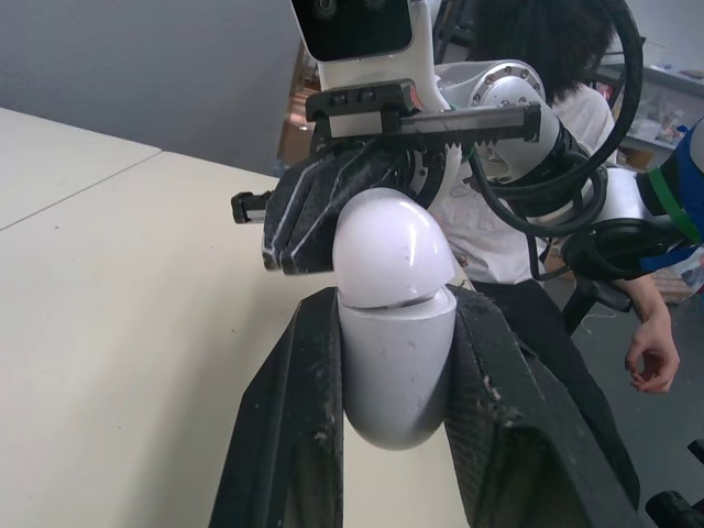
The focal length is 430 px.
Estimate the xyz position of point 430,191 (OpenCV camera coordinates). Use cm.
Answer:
(3.0, -2.8, 16.7)

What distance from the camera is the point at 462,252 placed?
3.313ft

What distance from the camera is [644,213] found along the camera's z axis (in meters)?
0.285

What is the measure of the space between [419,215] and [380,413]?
0.118 ft

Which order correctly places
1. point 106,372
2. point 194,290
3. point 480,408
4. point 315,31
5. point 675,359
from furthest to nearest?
1. point 675,359
2. point 194,290
3. point 106,372
4. point 315,31
5. point 480,408

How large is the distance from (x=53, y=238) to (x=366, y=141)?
12.33 inches

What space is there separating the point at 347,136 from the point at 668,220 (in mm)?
245

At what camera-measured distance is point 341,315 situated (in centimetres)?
7.5

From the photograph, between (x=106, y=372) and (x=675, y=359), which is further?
(x=675, y=359)

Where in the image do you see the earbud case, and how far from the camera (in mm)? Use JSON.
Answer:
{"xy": [395, 331], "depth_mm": 68}

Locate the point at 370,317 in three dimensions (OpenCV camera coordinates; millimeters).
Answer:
(3, 8, 69)

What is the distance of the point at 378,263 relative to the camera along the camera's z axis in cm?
7.2

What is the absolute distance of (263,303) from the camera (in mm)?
334

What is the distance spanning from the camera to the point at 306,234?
0.294ft

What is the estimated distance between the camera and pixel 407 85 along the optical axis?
0.141 m

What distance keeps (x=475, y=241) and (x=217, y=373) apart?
843 mm

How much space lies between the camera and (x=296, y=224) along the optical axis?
0.301ft

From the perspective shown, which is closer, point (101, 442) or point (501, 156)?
point (101, 442)
